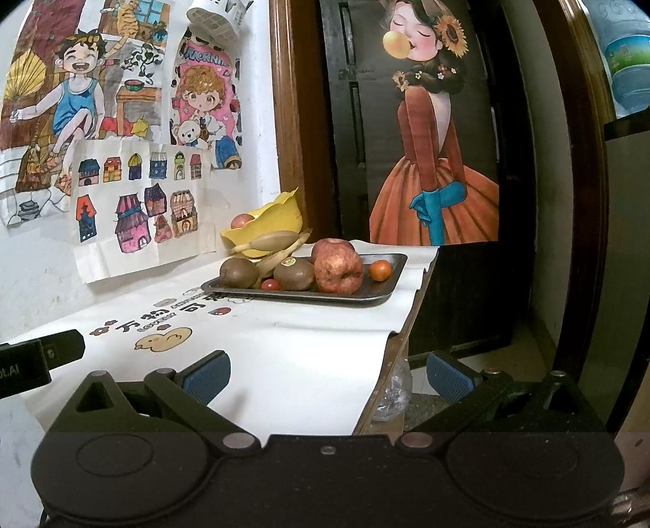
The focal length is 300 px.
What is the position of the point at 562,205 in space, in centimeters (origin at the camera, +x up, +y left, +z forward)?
(33.8, -102.4, 100.7)

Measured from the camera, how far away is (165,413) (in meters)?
0.07

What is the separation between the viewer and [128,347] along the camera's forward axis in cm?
29.0

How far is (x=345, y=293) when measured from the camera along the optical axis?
38.6cm

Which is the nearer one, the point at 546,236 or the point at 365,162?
the point at 365,162

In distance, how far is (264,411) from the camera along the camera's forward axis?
0.20 metres

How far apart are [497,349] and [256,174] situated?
1354 mm

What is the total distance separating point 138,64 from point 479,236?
4.317ft

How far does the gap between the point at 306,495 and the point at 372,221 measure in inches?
43.27

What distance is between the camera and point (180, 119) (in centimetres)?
57.6

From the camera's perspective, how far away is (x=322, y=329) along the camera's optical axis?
0.31m

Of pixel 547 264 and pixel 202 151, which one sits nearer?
pixel 202 151

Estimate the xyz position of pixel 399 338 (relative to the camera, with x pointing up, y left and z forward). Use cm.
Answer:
(-5.4, -6.9, 28.9)

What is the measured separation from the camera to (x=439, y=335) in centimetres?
129.5

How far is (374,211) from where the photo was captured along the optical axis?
108.7 cm

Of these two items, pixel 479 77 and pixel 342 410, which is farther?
pixel 479 77

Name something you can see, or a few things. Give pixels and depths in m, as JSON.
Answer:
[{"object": "small orange fruit", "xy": [380, 269], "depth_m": 0.431}, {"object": "yellow bowl", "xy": [280, 221], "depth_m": 0.669}, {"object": "cherry tomato", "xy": [269, 284], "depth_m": 0.427}, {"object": "dark metal tray", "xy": [377, 295], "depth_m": 0.359}]

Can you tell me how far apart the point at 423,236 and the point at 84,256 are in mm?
1091
